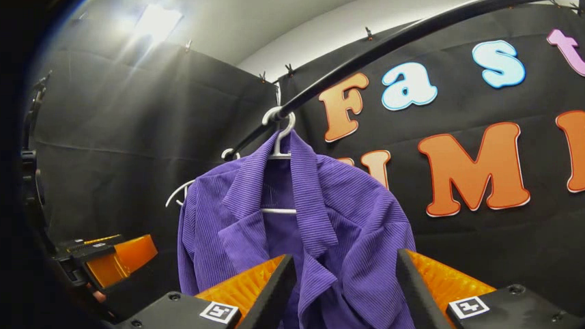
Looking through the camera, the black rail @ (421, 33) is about 16.3 cm away.
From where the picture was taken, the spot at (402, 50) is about 81.2 cm away.
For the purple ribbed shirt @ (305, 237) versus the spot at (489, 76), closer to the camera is the purple ribbed shirt @ (305, 237).
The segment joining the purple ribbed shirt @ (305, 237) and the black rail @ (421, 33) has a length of 32.1 cm.
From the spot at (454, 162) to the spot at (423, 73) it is 45.2 cm.
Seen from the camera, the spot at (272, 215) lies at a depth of 35.8 cm.
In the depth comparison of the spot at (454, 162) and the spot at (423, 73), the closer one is the spot at (454, 162).
